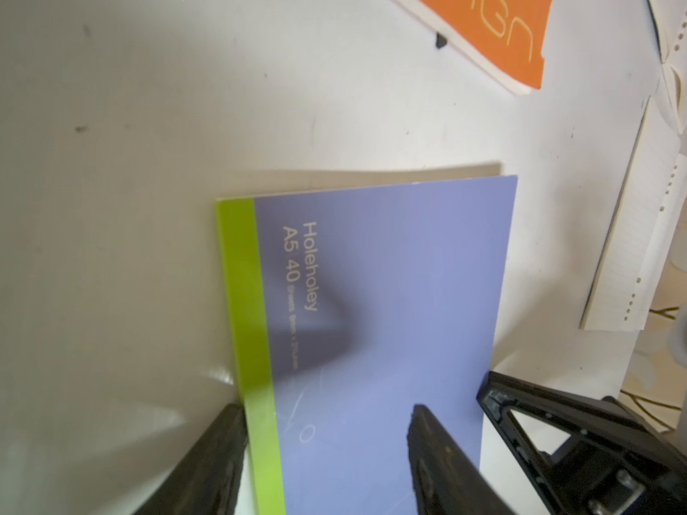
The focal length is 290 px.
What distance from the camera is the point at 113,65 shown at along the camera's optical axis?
2.35 inches

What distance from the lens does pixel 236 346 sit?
8.9cm

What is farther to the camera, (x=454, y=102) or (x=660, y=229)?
(x=660, y=229)

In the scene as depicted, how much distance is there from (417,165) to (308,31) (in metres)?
0.059

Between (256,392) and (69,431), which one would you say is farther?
(256,392)

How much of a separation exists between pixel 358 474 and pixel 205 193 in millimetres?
138

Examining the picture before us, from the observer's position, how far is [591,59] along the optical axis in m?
0.191

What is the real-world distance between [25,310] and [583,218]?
319mm

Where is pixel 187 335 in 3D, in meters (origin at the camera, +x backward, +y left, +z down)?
(-0.080, 0.045, 0.021)

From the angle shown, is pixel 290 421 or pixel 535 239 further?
pixel 535 239

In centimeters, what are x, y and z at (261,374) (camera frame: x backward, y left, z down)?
(-9.7, 2.8, 3.7)

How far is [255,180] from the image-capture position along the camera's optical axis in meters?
0.083

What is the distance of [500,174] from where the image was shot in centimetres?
15.3

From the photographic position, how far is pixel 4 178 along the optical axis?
53 mm

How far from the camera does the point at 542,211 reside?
0.193m

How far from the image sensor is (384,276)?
0.120m

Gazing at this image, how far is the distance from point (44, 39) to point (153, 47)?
19 mm

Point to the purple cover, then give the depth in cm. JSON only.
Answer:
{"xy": [384, 289], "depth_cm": 12.2}
